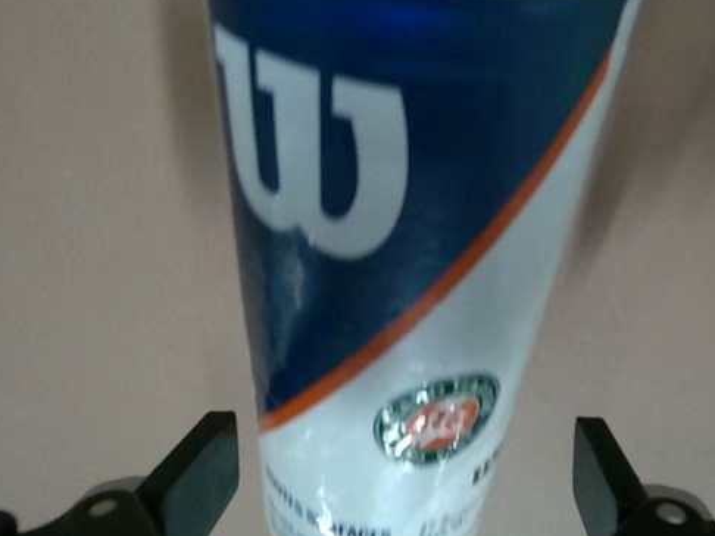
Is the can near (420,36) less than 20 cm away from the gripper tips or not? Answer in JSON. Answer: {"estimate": true}
